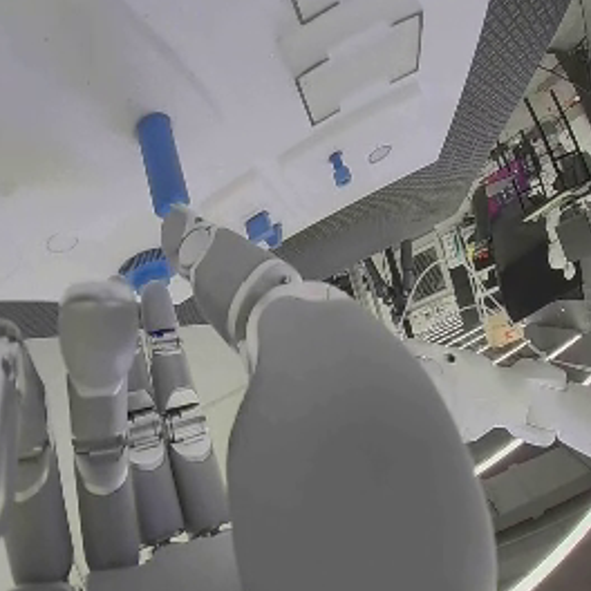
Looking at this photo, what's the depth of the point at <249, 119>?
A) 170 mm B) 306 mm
A
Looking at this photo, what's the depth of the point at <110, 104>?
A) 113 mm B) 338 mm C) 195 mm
A
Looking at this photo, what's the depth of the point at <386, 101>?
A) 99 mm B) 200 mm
B
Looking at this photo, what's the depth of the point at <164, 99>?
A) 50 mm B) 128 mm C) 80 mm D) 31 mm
B
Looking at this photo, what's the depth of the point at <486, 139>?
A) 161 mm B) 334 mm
B
